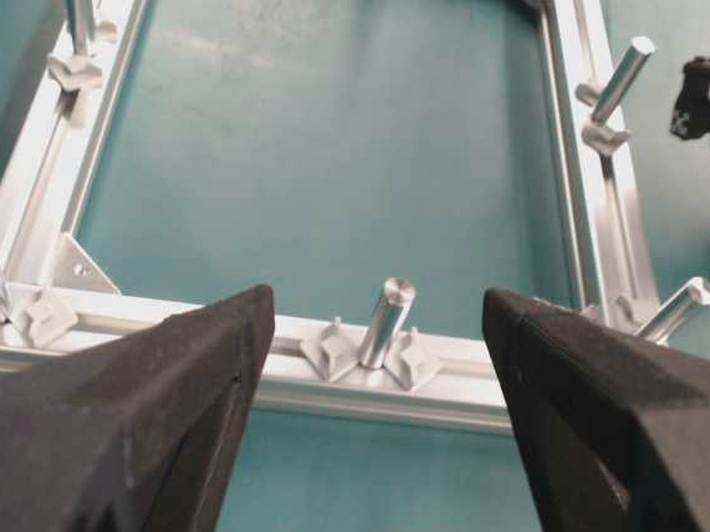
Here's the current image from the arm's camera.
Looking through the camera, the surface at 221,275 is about 0.365 metres away.
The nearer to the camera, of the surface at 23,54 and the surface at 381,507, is the surface at 381,507.
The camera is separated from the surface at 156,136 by 0.404 metres.
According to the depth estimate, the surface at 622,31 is 0.533 metres from the camera.
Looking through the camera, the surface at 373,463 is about 0.329 metres away.
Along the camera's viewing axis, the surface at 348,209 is 0.401 metres out.
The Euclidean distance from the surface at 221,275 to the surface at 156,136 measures 0.090 metres.
